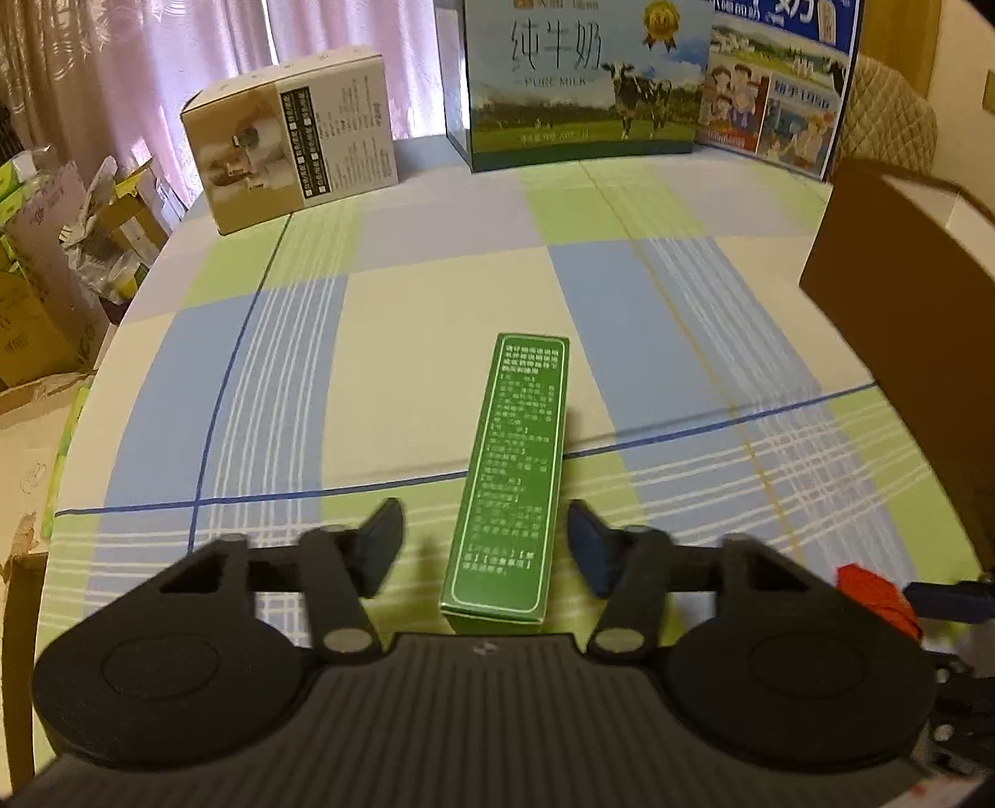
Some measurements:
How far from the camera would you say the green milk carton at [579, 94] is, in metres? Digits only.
0.365

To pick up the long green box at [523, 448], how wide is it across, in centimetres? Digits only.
2.9

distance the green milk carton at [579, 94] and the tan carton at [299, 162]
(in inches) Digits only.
10.3

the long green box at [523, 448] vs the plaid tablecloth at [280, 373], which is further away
plaid tablecloth

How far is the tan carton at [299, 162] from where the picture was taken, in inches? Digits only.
13.4

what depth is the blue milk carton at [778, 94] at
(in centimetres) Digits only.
37.8

